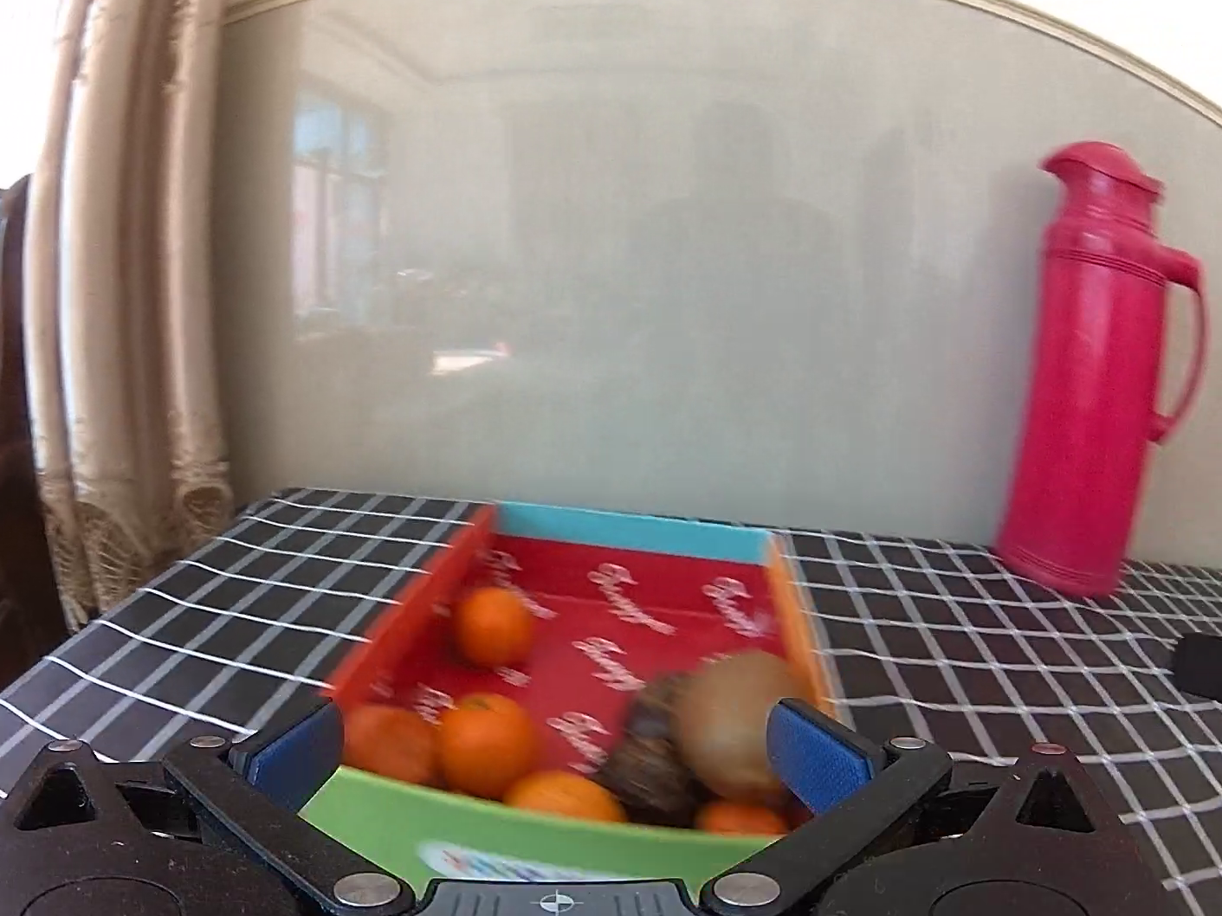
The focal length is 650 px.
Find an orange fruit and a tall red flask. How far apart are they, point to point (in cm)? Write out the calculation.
Orange fruit: pixel (488, 736), depth ≈ 22.0 cm
Tall red flask: pixel (1094, 419), depth ≈ 37.5 cm
Offset across the image ≈ 48.0 cm
Depth offset = 37.5 - 22.0 = 15.5 cm
Total distance = sqrt(offset across the image^2 + depth offset^2) = sqrt(48.0^2 + 15.5^2) = 50.4 cm
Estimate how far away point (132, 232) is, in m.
0.464
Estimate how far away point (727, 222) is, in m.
0.484
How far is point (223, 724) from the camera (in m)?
0.262
